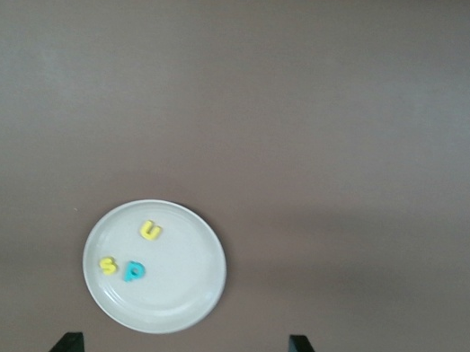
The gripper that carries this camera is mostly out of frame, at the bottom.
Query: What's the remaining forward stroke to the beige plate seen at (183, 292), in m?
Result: Around 0.342 m forward.
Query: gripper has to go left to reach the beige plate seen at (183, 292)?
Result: yes
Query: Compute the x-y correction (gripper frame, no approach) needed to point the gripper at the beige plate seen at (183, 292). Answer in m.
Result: You'd move 0.028 m left and 0.093 m down.
